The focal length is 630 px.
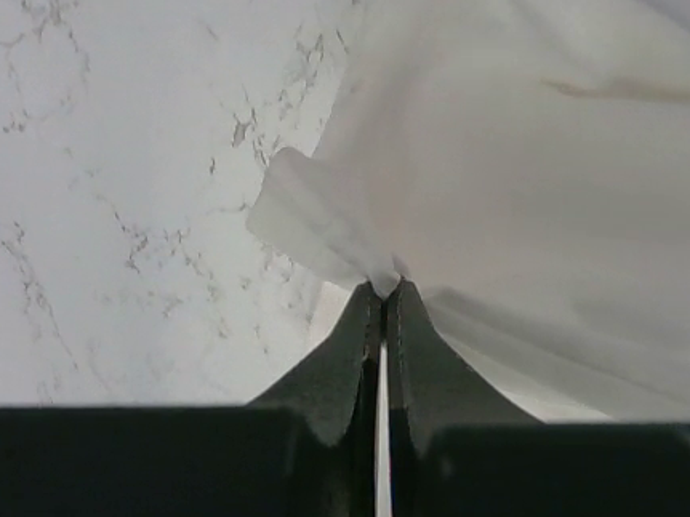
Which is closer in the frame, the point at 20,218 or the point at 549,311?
the point at 549,311

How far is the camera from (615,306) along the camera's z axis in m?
0.214

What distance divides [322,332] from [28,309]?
18.2 centimetres

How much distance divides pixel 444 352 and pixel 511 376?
0.508 ft

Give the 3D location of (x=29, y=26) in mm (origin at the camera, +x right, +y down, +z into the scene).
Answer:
(-133, -99, 269)

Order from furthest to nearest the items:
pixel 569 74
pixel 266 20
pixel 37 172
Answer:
pixel 37 172
pixel 266 20
pixel 569 74

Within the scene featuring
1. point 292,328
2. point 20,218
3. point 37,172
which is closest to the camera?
point 292,328

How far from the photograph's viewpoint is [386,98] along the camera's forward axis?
0.709ft

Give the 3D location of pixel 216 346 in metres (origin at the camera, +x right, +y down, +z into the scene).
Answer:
(-0.061, 0.042, 0.310)

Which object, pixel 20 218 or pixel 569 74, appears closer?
pixel 569 74

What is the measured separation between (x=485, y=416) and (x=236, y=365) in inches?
9.68

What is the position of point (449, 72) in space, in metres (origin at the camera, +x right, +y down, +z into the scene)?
(0.035, -0.062, 0.203)

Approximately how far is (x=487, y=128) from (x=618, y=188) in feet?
0.153

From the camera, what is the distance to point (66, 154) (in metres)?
0.293

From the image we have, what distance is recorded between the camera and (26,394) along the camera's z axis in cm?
39.7

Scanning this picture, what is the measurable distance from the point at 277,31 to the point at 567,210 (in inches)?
4.73

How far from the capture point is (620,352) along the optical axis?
8.78 inches

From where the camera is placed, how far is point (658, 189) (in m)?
0.189

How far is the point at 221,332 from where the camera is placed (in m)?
0.304

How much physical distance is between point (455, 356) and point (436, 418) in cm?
2.5

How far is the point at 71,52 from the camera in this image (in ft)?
0.872

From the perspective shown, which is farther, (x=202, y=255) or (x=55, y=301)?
(x=55, y=301)

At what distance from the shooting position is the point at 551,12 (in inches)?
7.05
